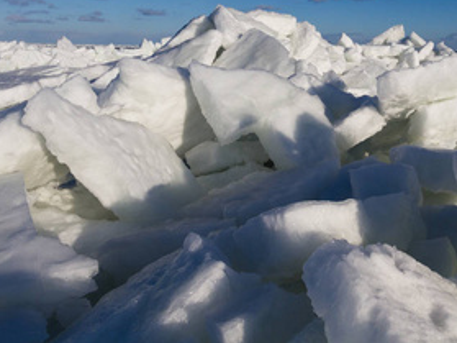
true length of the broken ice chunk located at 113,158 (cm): 95
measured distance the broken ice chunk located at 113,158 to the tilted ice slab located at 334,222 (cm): 136
